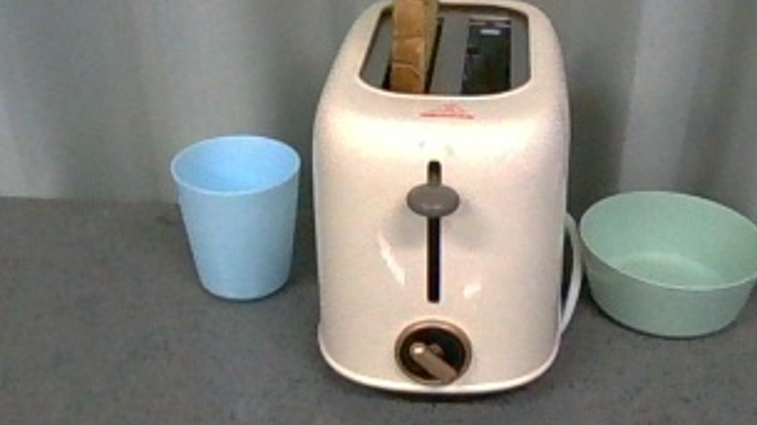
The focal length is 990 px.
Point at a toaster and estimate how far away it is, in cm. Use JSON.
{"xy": [443, 229], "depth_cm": 47.1}
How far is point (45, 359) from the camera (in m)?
0.57
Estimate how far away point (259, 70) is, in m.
0.68
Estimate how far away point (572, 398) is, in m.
0.56
